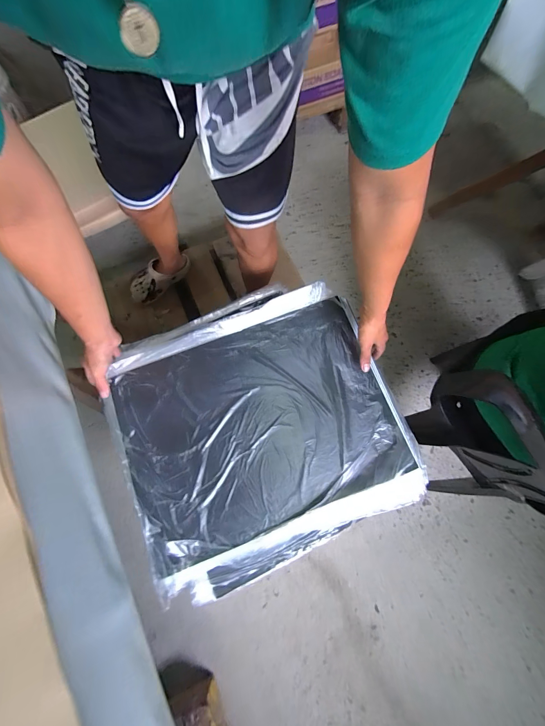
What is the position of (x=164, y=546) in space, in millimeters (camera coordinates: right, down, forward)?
(-185, 314, 491)

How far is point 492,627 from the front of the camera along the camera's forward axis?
0.932 m

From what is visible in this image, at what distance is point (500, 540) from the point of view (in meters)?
1.002

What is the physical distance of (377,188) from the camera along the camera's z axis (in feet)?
1.031

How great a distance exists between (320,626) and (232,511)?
775 mm

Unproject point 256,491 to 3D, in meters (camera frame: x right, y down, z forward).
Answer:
(-0.029, 0.237, 0.528)

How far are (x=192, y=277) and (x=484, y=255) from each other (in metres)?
1.292

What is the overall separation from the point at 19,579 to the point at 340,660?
3.324 feet

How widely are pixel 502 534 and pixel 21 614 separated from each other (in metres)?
1.332

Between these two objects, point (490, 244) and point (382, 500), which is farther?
point (490, 244)

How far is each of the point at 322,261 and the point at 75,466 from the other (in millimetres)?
1185

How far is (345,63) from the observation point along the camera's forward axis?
0.720ft

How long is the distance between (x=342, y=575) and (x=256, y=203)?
1151 mm

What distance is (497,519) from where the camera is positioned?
1.021 m

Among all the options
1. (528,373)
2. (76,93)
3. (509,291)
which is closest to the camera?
(76,93)

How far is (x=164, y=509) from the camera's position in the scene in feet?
1.691

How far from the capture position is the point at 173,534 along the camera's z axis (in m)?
0.502

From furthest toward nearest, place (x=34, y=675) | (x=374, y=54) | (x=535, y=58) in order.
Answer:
(x=535, y=58) → (x=34, y=675) → (x=374, y=54)

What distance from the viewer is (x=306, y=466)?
0.536 meters

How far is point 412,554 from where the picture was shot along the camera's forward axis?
99.9 centimetres

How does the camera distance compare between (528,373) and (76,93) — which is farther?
(528,373)

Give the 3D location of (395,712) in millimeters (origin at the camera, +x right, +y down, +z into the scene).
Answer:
(380, 1087, 881)

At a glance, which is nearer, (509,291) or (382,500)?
(382,500)
